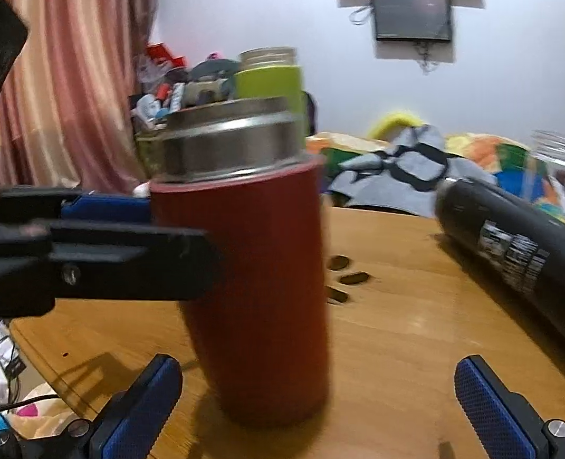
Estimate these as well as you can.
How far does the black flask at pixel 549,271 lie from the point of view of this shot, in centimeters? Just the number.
14.0
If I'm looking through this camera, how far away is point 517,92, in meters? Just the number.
1.258
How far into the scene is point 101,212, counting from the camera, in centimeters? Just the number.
13.2
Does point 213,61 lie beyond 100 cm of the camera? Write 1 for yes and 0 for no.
1
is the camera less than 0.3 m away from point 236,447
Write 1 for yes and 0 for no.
1
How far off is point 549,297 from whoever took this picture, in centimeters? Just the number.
13.7
